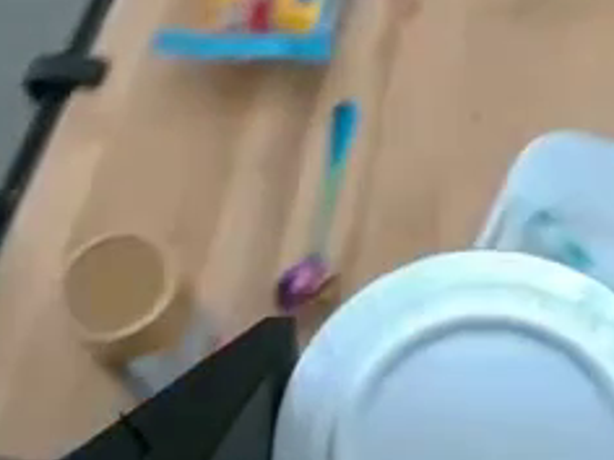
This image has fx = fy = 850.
(1) Which sits closer to the camera, the spot at pixel x=414, y=87 or the spot at pixel x=349, y=427, in this frame?
Solution: spot at pixel x=349, y=427
(2) Answer this for the image: the spot at pixel x=146, y=261 closer to the camera than the spot at pixel x=297, y=237? Yes or no?
Solution: Yes
(3) What's the z-distance of the spot at pixel x=9, y=276 from the camera, in centimeters?
Solution: 54.8
(4) What distance is the spot at pixel x=199, y=435 from the camera at, in centimeters?
Solution: 7.3
